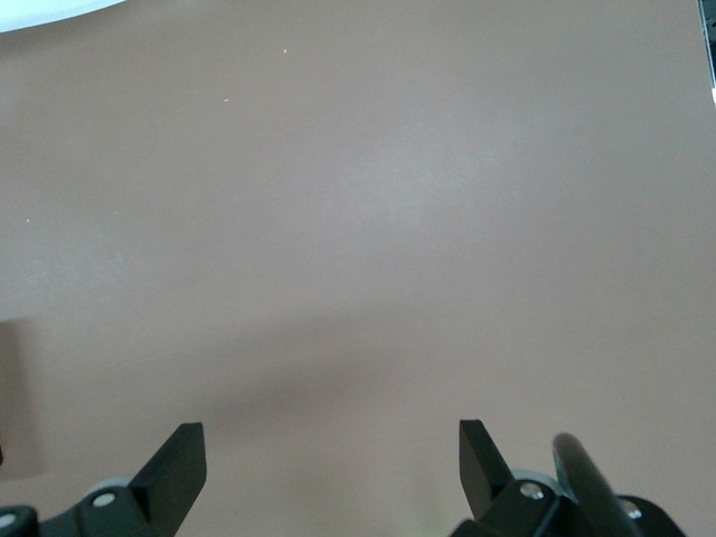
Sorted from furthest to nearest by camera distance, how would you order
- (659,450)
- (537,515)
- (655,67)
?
(659,450), (655,67), (537,515)

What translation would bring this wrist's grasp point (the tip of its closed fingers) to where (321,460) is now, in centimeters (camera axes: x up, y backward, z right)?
(-24.3, -52.2, -5.2)

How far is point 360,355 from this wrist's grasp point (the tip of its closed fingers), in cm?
51.4

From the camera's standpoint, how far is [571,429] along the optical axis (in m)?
0.68

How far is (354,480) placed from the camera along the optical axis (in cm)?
68.7

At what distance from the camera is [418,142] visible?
649 mm

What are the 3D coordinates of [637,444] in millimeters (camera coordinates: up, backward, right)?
(-276, -677, 436)

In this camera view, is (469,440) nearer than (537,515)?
No

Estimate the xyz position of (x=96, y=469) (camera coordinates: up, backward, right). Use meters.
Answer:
(-0.321, -0.691, -0.426)

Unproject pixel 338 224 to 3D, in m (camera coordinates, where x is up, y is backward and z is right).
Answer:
(0.070, -0.660, -0.034)

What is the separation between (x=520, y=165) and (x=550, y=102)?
102 millimetres

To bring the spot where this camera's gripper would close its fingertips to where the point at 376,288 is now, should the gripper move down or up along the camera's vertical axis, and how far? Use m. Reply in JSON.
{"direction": "up", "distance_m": 0.032}

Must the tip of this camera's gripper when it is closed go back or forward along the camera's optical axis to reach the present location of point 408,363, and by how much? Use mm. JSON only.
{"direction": "forward", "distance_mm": 509}

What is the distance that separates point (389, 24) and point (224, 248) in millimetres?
419

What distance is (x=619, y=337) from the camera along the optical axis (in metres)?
0.67

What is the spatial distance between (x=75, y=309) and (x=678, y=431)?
3.173ft

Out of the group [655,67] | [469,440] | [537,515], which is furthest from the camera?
[655,67]

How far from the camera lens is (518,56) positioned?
25.12 inches

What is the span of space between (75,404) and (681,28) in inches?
42.85

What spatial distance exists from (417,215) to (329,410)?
333 mm

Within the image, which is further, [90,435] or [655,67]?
[90,435]

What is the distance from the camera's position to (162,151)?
0.66 meters

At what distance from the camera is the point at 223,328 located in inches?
26.50

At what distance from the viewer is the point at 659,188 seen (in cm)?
64.9

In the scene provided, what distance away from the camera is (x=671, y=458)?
0.68 metres

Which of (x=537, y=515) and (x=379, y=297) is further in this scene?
(x=379, y=297)

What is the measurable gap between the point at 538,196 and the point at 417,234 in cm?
19.1
